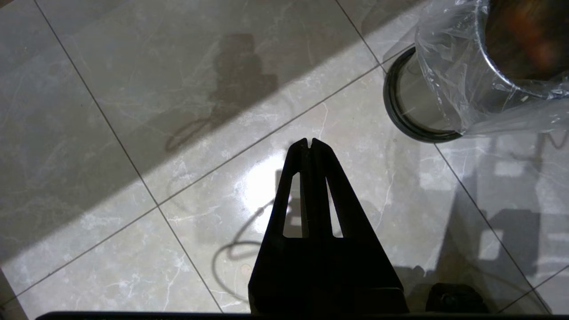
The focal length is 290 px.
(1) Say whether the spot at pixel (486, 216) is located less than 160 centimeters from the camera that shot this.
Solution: yes
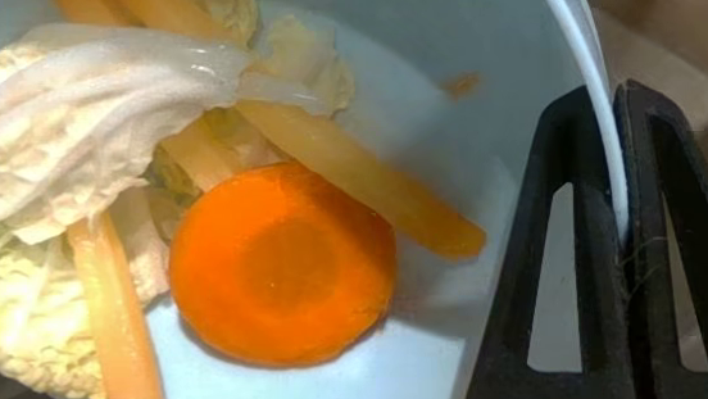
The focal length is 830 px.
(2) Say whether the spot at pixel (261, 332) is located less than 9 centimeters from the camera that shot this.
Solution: no
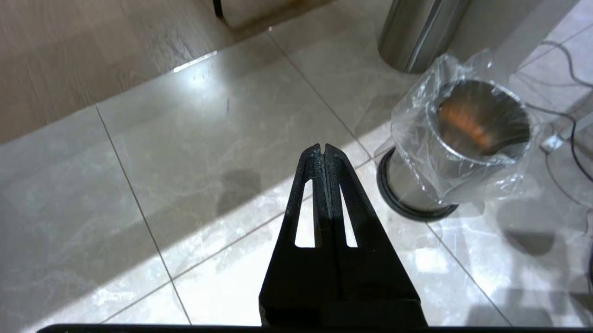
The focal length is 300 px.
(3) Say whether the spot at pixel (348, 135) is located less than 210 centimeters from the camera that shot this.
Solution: yes
